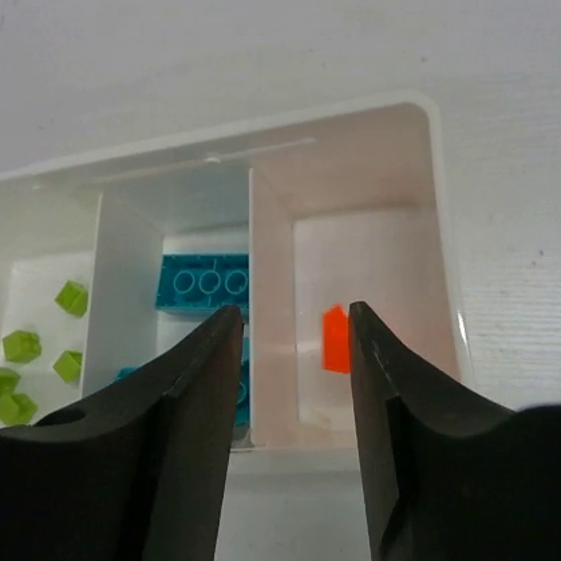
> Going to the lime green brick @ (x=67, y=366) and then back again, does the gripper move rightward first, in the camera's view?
no
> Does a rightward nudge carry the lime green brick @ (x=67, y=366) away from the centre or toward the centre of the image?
toward the centre
